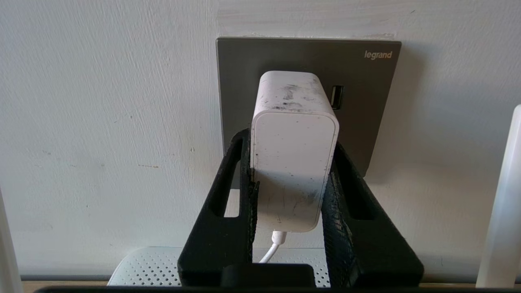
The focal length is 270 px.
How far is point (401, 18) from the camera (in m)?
0.130
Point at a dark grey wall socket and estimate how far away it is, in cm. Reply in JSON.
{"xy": [351, 64], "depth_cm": 13.4}
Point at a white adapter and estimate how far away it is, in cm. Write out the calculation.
Pixel: (294, 122)
Edge pixels: (250, 149), (333, 153)
Size in pixels = sqrt((333 - 250)^2 + (153 - 149)^2) = 83 px
Actual size: about 3.0 cm
Depth = focal length * actual size / size in pixels = 270 * 3.0 / 83 = 9.8 cm
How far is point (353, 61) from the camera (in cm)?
13.3
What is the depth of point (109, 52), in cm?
14.0
